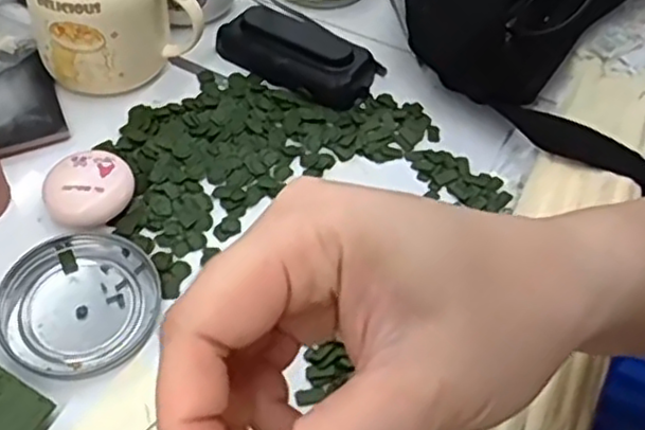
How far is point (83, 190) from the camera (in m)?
0.385
